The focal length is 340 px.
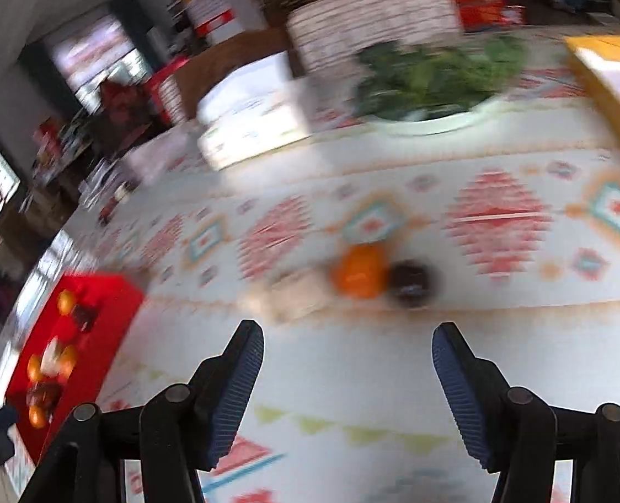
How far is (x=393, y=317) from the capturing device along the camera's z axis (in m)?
0.191

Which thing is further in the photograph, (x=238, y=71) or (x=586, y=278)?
(x=238, y=71)

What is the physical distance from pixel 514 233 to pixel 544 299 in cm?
5.2

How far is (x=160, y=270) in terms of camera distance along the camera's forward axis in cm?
34.9

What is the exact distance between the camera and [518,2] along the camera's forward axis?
1.932 meters

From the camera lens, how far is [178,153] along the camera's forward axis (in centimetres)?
61.9

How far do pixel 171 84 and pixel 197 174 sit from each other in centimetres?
68.1

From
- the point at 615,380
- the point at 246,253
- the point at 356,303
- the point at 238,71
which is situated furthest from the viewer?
the point at 238,71

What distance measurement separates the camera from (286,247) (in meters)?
0.277

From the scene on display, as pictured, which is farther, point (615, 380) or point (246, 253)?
point (246, 253)

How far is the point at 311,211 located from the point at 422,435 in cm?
20.3

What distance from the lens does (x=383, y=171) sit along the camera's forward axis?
28.5 centimetres

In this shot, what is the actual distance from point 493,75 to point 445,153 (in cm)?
9.4

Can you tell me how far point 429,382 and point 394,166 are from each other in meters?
0.191

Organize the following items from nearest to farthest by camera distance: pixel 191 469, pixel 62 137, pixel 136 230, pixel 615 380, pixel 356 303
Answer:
pixel 191 469, pixel 615 380, pixel 356 303, pixel 136 230, pixel 62 137

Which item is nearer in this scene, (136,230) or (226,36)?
(136,230)

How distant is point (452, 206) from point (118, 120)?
3.893 meters

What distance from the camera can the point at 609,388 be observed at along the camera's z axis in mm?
102

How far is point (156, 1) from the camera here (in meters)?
4.877

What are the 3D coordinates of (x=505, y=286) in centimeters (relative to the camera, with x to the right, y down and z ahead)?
(10.9, 2.1, 16.7)

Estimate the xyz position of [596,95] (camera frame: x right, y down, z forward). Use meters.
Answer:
(0.260, -0.144, 0.203)

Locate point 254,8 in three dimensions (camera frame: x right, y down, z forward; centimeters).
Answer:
(-51.6, -198.8, 224.5)

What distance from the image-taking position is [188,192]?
0.453m
